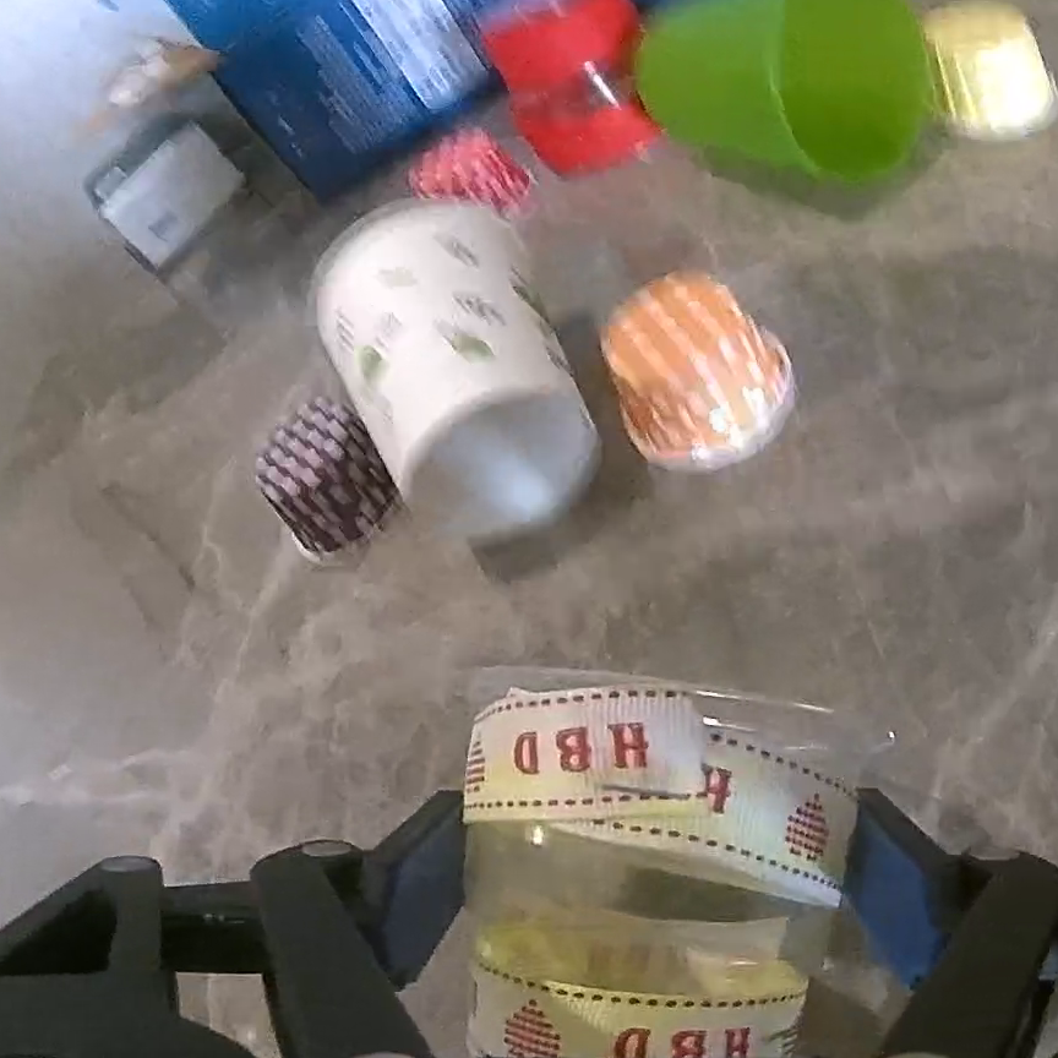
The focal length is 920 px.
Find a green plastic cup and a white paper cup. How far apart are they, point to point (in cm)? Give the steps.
Green plastic cup: pixel (792, 66), depth ≈ 23.7 cm
White paper cup: pixel (446, 354), depth ≈ 21.3 cm
Difference across the image ≈ 13.5 cm
Depth difference = 23.7 - 21.3 = 2.4 cm
Straight-line distance = √(difference across the image² + depth difference²) = √(13.5² + 2.4²) = 13.7 cm
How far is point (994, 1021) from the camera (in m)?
0.063
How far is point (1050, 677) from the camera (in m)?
0.175
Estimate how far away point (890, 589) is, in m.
0.199
